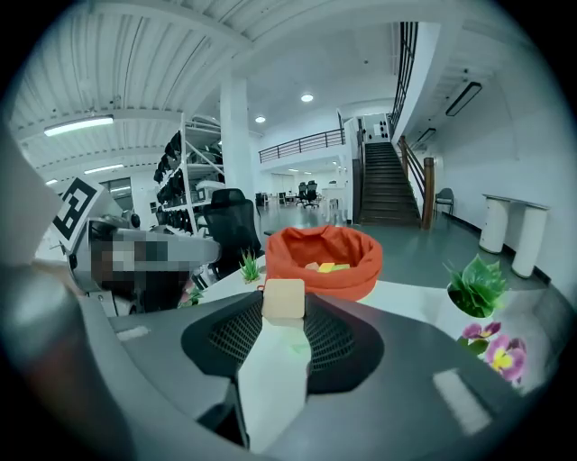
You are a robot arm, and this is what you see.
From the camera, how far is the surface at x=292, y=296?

About 10.0 centimetres.

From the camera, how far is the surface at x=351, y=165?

About 230.2 centimetres.

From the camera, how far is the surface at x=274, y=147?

About 578.1 centimetres.

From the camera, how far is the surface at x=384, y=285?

About 32.3 centimetres.

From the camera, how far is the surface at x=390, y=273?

About 112.6 centimetres.

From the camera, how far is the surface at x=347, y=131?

About 219.5 centimetres.

